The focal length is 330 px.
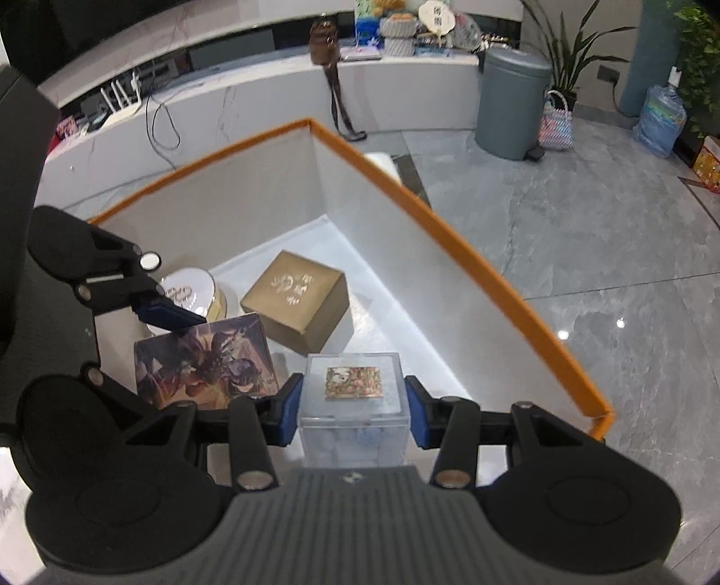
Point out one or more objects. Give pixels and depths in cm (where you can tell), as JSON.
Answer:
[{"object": "marble floor", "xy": [585, 269], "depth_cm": 78.4}, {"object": "clear plastic cube", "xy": [355, 405]}, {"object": "grey bin", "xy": [510, 101], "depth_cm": 90.9}, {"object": "round white tin", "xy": [191, 288], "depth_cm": 27.0}]

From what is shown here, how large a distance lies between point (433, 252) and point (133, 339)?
235 mm

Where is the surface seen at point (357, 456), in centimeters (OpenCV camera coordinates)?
(0.1, 6.2, 12.8)

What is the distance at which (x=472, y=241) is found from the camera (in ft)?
2.83

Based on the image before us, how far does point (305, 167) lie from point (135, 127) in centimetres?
128.5

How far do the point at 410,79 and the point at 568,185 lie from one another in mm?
702

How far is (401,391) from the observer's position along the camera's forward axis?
131mm

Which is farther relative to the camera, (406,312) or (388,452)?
(406,312)

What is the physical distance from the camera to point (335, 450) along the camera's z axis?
0.414ft

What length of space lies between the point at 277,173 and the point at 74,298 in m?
0.21

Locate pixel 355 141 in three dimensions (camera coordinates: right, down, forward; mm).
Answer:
(4, -629, 1195)

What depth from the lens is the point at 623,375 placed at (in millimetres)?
603

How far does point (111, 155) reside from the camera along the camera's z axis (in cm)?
110.1

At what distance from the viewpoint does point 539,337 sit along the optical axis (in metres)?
0.13

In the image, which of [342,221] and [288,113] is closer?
[342,221]

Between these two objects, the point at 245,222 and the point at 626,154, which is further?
the point at 626,154

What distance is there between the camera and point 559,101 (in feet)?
3.29

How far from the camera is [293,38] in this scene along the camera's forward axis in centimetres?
112.7
